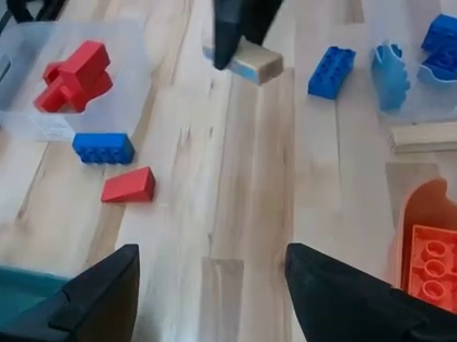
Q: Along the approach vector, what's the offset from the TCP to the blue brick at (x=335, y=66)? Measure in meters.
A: 0.338
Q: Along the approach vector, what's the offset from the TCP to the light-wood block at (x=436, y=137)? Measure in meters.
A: 0.244
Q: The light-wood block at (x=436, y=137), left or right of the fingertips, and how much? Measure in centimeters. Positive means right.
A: 23.8
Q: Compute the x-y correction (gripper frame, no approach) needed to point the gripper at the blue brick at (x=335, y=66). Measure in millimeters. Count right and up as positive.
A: [168, 62]
